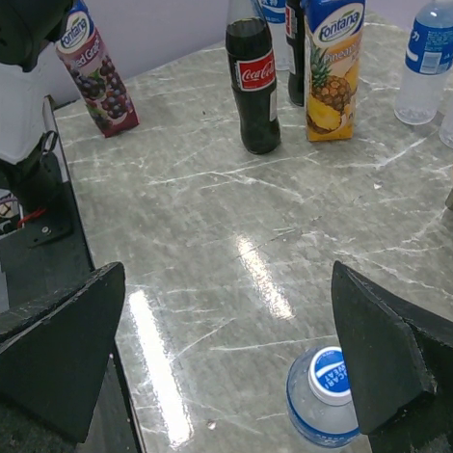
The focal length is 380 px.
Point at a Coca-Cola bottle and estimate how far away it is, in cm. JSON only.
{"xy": [248, 36], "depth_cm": 46.4}
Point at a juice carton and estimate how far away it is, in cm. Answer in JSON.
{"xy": [333, 16], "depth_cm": 45.0}
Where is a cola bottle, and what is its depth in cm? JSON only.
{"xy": [295, 21], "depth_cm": 55.0}
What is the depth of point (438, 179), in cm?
54.1
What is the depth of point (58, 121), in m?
0.752
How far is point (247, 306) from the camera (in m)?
0.474
